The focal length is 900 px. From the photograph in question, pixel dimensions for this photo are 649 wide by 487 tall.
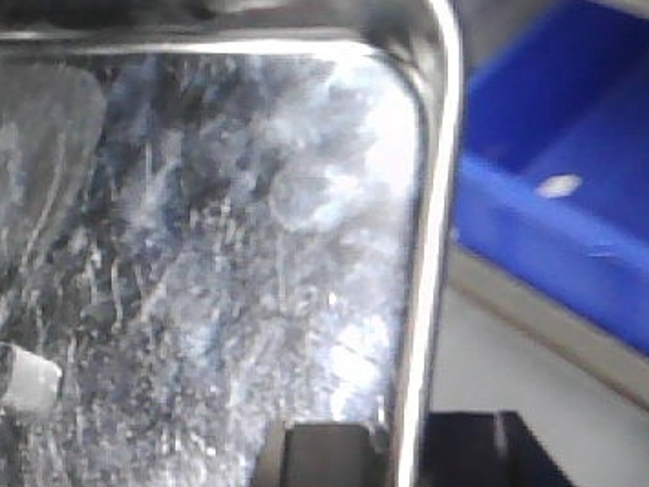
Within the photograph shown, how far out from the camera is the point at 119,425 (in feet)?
0.456

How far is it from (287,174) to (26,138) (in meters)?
0.048

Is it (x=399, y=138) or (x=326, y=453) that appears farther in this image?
(x=399, y=138)

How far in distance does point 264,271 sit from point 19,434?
0.049 m

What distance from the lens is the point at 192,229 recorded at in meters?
0.139

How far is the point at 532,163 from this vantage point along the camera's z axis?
3.355 feet

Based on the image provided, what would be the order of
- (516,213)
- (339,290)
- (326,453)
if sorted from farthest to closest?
(516,213), (339,290), (326,453)

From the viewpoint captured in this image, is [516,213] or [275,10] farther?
[516,213]

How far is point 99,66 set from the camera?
156 millimetres

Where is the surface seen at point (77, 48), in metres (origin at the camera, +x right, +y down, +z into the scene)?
(-0.044, -0.035, 0.163)

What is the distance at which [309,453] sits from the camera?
10.7 centimetres

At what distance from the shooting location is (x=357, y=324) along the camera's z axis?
14.0cm

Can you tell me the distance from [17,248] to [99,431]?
1.30 inches

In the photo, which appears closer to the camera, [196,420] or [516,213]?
[196,420]

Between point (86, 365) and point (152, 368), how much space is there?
11 mm

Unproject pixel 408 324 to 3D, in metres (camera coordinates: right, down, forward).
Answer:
(0.013, 0.012, 0.136)

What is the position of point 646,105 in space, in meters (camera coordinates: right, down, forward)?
(0.373, -0.160, 1.031)

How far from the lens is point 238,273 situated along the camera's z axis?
0.135 metres

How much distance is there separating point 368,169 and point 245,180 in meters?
0.020

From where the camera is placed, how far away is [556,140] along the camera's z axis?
1026 mm

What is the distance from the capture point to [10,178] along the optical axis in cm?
15.4

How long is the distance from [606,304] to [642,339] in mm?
47

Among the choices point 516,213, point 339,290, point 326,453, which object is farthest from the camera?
point 516,213
